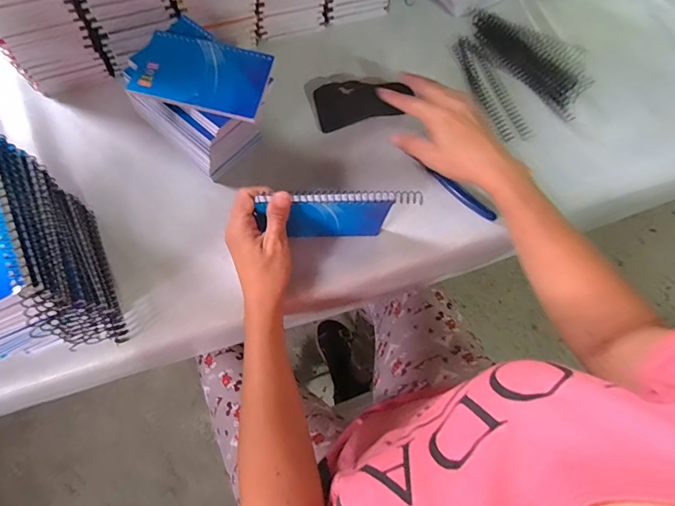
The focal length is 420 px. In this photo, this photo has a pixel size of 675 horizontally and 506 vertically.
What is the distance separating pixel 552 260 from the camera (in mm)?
406

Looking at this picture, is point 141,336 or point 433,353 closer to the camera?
point 141,336

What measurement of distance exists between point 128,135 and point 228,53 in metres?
0.161

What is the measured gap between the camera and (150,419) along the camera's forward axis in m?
1.060

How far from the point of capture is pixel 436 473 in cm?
28.5

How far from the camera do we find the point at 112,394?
1065mm

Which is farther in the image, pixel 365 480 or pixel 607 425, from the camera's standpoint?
pixel 365 480

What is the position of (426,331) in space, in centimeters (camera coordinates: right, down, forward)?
(12.2, 10.8, 62.7)

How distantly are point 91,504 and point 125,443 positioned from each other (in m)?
0.144

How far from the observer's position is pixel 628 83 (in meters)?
0.570

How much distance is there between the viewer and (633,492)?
0.222 m

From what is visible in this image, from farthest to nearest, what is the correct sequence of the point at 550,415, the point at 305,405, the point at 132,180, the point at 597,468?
the point at 305,405, the point at 132,180, the point at 550,415, the point at 597,468

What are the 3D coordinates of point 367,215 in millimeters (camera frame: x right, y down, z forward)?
(28, -39, 423)

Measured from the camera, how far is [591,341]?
409mm

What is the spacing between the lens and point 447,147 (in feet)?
1.369

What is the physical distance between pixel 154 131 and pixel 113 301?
20.2 centimetres

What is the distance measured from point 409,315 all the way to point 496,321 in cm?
74.5

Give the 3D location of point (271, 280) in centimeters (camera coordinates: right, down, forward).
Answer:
(-6.3, 2.4, 38.5)

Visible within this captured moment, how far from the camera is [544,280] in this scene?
0.420 meters

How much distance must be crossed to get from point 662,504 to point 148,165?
47.8 cm

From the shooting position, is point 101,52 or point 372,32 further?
point 372,32

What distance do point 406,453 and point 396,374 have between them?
0.994 feet

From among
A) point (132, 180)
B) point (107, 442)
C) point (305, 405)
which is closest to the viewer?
point (132, 180)
